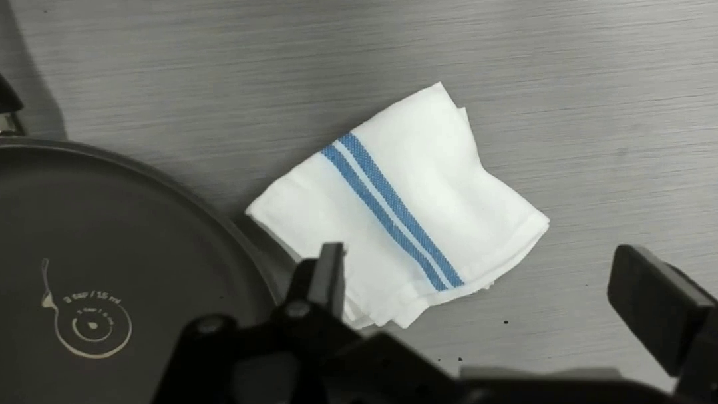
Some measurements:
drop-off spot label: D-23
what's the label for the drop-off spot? D-23
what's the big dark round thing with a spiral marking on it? it's a pan.
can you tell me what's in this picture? a white cloth with blue stripes lies on a grey brushed surface next to a dark round pan, with black gripper parts along the bottom and right edge.
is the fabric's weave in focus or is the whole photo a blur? fairly clear, not a blur
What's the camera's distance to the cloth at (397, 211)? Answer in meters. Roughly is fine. 0.37 m
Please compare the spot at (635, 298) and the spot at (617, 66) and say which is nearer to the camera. the spot at (635, 298)
